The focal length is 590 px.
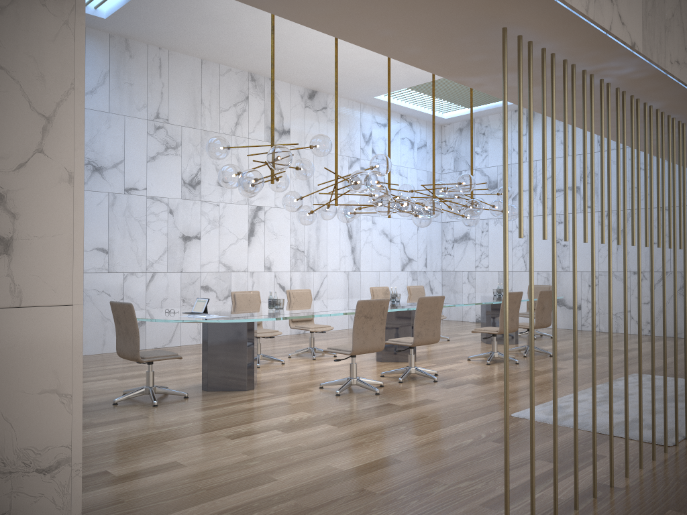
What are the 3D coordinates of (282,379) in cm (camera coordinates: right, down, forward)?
(-72, 145, 708)

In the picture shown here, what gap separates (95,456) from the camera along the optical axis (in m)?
4.18

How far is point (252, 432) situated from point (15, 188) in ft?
13.2

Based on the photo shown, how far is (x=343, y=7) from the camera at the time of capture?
2690 millimetres

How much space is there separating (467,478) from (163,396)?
3.55 m

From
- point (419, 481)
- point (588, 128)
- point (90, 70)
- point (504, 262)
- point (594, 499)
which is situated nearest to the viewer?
point (504, 262)

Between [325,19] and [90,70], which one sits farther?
[90,70]

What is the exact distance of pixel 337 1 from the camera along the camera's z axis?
263cm

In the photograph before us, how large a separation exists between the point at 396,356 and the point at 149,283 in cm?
425

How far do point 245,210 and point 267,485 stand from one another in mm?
7881

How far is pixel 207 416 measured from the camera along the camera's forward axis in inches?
209

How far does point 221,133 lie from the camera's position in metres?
10.7

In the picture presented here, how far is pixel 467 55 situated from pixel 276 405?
3764mm

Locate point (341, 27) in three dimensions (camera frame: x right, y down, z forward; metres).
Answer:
(-0.01, -1.13, 2.92)

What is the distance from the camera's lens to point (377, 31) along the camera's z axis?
9.73 ft

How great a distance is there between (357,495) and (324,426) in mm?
1521

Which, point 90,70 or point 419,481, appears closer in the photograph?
point 419,481

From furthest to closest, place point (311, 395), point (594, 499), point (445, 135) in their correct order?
point (445, 135) > point (311, 395) > point (594, 499)

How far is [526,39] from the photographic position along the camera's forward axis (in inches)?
121

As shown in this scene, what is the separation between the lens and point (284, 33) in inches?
367

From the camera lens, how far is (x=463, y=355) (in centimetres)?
898

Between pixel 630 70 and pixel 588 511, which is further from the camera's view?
pixel 630 70

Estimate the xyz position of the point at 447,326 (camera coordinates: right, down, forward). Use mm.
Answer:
(2349, 1563, 13394)
